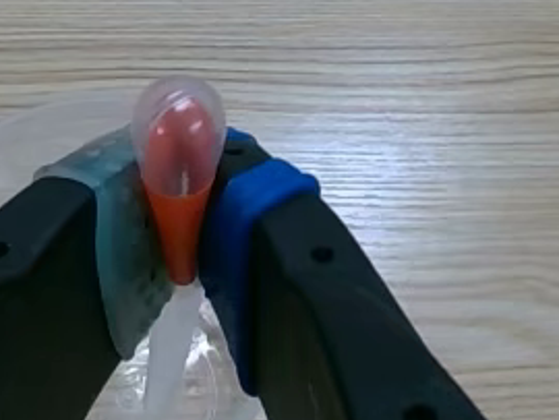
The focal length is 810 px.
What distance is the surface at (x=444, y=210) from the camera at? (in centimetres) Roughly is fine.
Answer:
27
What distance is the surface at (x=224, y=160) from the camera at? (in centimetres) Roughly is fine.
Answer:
11
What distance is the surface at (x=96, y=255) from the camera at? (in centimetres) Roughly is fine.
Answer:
10
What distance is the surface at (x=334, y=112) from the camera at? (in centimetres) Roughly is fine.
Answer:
28
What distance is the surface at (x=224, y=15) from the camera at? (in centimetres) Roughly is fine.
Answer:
29
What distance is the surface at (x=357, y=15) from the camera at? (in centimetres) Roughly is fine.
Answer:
30
